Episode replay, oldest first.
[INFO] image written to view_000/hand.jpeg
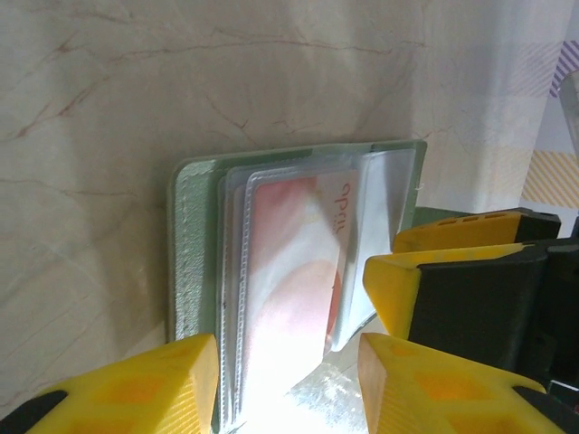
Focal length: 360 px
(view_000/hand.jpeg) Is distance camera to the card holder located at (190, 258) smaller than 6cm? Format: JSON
{"estimate": false}
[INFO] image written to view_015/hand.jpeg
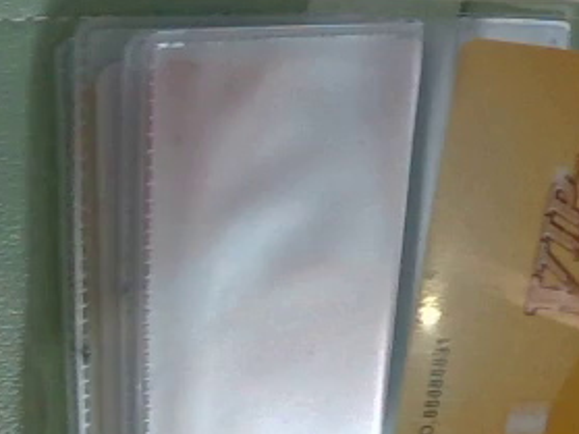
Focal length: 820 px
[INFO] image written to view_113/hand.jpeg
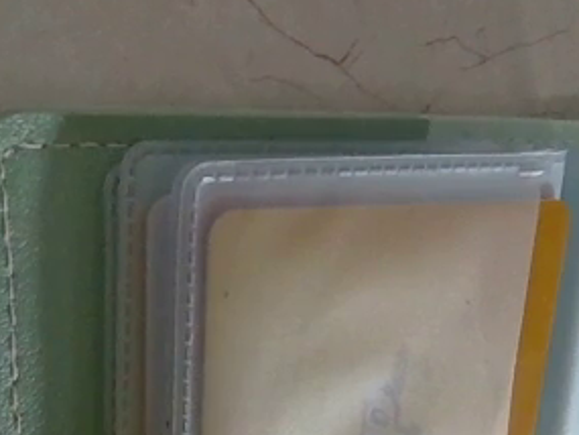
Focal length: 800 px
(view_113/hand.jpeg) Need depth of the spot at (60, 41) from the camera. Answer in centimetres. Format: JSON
{"estimate_cm": 8.5}
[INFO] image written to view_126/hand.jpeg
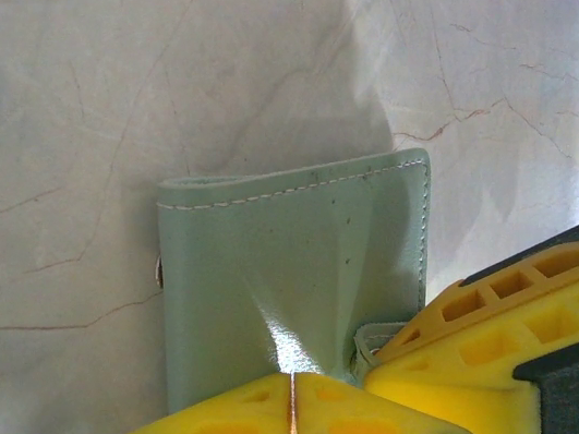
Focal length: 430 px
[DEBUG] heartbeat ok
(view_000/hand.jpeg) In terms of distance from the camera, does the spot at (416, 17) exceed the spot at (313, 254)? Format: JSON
{"estimate": true}
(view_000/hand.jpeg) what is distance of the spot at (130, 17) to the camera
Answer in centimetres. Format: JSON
{"estimate_cm": 7.7}
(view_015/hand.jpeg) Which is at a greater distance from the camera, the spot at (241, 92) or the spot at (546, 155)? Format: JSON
{"estimate": "spot at (546, 155)"}
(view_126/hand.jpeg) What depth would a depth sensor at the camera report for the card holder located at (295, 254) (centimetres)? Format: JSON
{"estimate_cm": 8.4}
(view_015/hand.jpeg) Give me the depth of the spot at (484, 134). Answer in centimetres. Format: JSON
{"estimate_cm": 13.9}
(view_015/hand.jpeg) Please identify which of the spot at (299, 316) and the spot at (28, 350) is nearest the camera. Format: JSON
{"estimate": "spot at (28, 350)"}
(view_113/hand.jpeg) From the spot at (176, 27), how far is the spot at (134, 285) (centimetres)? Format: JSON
{"estimate_cm": 3.0}
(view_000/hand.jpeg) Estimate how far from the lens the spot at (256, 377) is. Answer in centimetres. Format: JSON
{"estimate_cm": 12.5}
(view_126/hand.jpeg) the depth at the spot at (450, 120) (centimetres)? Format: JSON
{"estimate_cm": 13.8}
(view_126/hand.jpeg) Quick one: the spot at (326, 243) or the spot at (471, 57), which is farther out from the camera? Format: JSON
{"estimate": "spot at (471, 57)"}
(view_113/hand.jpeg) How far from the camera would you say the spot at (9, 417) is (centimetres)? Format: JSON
{"estimate_cm": 8.3}
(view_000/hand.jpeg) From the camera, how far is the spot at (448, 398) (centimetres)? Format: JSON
{"estimate_cm": 6.2}
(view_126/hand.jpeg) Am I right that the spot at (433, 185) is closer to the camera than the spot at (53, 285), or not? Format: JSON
{"estimate": false}
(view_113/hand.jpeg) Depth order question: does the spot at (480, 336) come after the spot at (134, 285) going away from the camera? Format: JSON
{"estimate": true}
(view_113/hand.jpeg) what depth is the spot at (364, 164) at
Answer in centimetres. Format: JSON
{"estimate_cm": 9.2}
